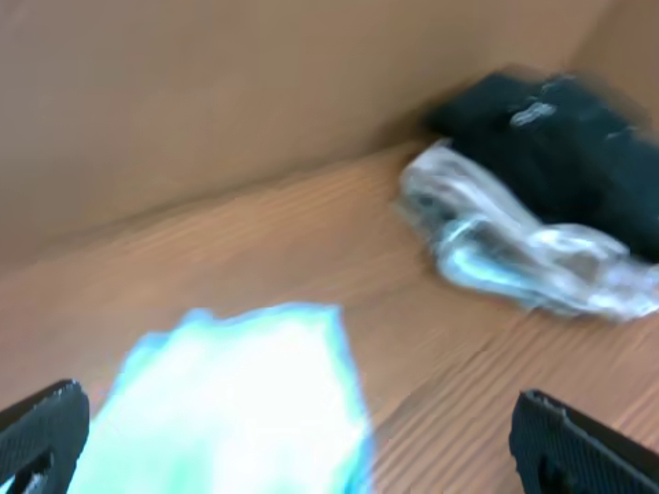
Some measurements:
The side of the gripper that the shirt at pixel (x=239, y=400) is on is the left.
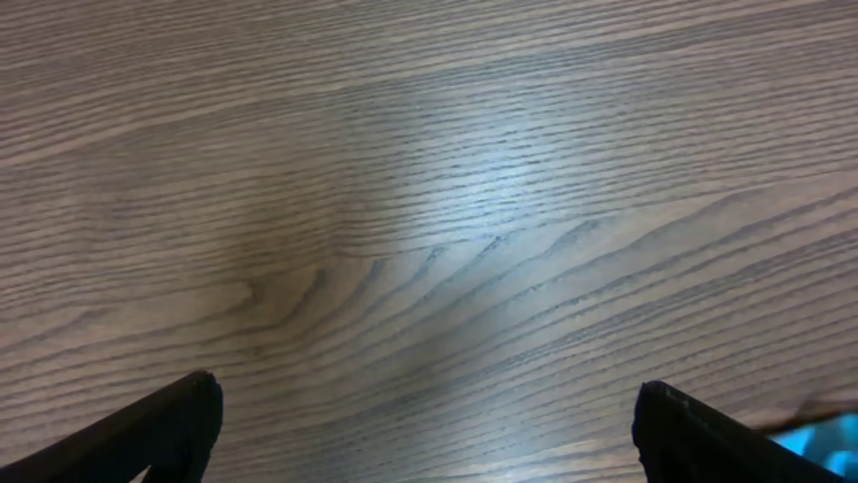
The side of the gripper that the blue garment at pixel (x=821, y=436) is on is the right.
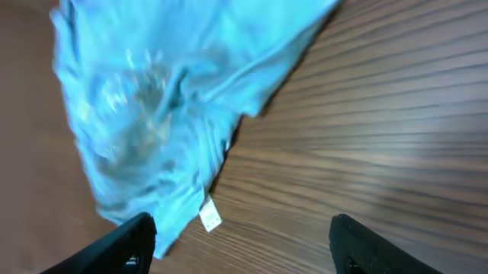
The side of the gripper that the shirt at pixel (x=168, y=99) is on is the left.
